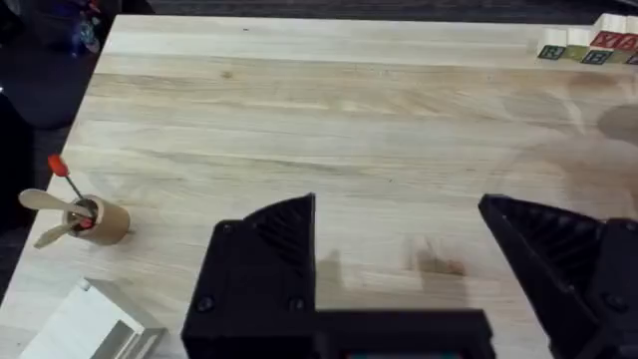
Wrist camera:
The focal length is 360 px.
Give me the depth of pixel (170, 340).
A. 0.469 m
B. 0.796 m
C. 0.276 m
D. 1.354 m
A
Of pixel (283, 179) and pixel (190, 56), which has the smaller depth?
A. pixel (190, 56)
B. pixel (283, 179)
B
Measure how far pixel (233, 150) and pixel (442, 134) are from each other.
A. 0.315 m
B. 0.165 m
A
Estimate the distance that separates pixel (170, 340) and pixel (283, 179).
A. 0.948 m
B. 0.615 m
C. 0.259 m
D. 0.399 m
C
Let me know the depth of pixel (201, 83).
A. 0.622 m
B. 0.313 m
A
